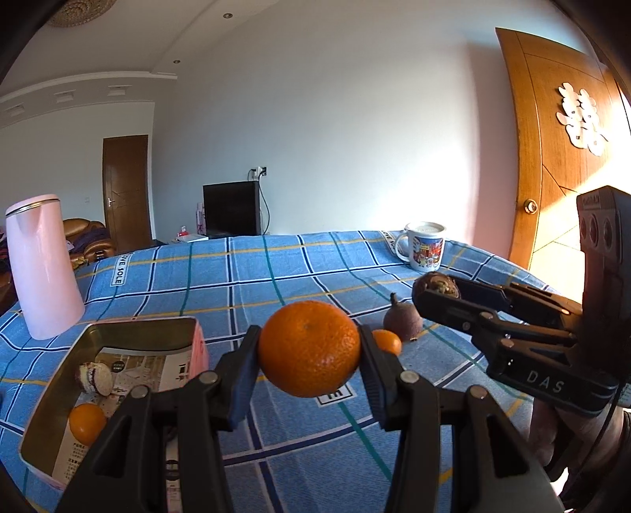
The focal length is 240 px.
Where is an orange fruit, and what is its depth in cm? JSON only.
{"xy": [310, 346], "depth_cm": 9.3}
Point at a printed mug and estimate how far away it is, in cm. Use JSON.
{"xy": [426, 237], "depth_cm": 45.9}
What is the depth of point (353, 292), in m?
0.397
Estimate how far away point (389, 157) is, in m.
1.148
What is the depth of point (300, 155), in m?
1.489
